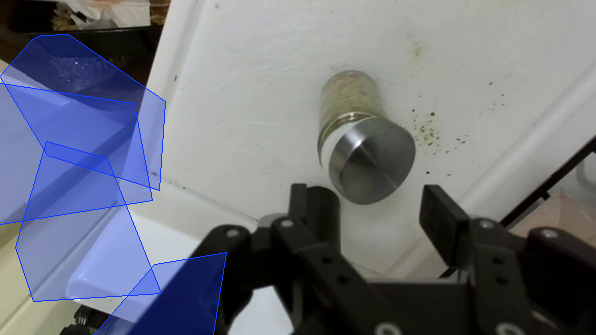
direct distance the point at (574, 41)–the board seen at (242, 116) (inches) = 9.1
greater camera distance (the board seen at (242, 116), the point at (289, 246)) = board seen at (242, 116)
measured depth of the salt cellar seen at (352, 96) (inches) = 7.7
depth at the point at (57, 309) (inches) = 12.5
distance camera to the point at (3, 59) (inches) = 15.5
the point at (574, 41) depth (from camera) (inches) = 8.7
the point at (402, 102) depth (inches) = 9.8
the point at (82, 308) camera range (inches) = 12.0
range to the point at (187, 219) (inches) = 12.9
